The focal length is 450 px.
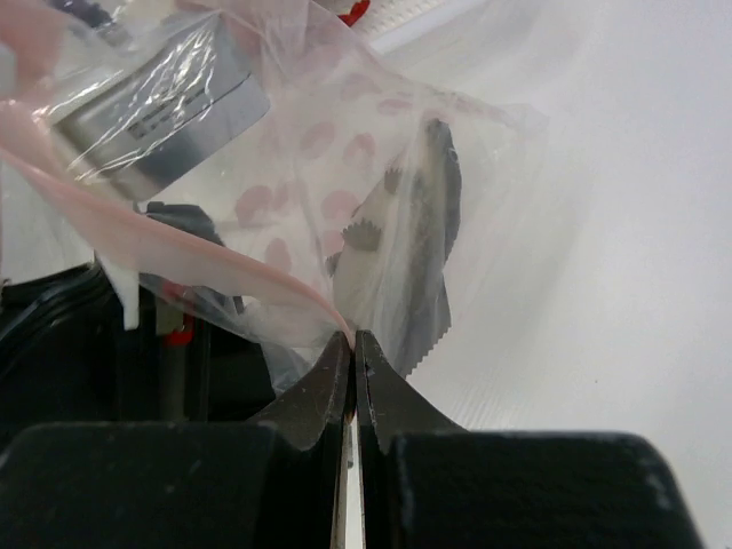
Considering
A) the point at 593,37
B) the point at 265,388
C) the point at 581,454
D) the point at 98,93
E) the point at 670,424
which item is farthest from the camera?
the point at 593,37

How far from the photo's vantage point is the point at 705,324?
368 millimetres

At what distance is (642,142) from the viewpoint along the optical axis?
39.9cm

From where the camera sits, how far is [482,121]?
1.329ft

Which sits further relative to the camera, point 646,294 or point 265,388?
point 646,294

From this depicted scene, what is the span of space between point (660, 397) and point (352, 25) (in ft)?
1.36

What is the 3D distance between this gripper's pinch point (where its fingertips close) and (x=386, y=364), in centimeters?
3.8

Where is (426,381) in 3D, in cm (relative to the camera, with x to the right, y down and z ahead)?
(4.9, 8.4, 36.6)

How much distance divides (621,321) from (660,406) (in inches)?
2.86

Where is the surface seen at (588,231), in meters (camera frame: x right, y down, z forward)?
(0.192, -0.040, 0.385)

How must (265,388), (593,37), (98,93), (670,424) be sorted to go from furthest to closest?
(593,37), (670,424), (265,388), (98,93)

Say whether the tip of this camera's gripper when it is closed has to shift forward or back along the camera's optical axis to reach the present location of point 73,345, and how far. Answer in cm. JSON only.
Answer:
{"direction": "back", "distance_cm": 3.0}

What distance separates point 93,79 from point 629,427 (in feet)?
1.34

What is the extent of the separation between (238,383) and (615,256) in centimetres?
34.4

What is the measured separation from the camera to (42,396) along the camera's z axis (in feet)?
0.38

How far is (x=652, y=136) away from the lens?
0.40 m

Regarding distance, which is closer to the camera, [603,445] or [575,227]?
[603,445]

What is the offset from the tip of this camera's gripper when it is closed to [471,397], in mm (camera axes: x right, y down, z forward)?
(89, 76, 213)

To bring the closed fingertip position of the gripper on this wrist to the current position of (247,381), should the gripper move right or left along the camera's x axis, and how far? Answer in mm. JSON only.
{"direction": "left", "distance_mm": 39}

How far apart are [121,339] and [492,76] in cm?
40.4

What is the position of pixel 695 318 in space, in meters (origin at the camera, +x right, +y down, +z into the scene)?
(0.275, 0.033, 0.369)

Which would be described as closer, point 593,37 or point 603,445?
point 603,445

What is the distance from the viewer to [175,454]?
0.106ft

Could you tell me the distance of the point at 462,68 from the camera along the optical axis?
0.41 meters

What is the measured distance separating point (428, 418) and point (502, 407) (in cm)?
30.8

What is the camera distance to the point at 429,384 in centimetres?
36.5

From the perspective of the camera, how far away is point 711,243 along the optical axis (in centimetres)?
38.1
